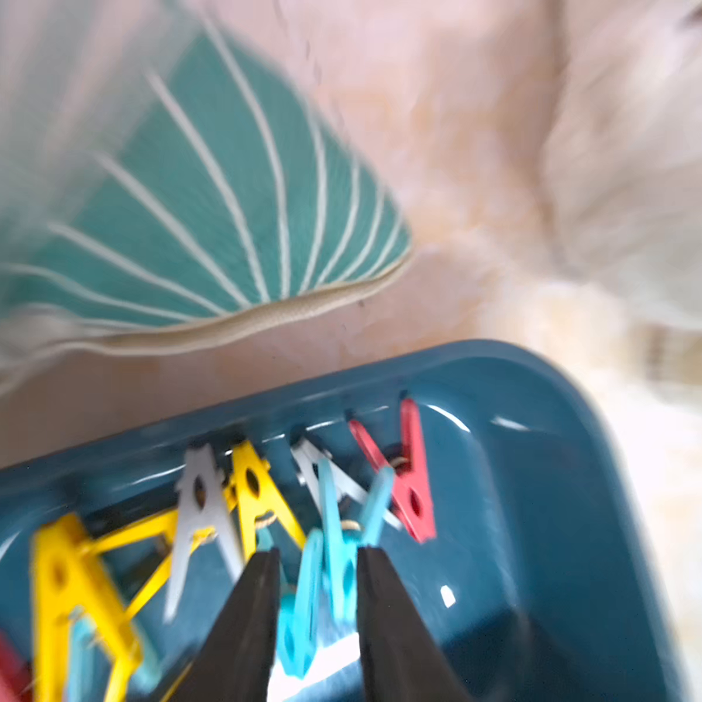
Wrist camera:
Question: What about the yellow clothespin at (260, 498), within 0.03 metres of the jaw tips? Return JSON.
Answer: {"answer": false}

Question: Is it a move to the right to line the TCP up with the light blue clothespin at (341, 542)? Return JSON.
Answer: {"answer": true}

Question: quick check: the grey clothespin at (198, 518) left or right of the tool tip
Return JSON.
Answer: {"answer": "left"}

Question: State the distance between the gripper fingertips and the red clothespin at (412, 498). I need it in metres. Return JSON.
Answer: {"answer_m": 0.095}

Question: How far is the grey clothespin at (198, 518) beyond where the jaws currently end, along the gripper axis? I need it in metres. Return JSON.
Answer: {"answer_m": 0.040}

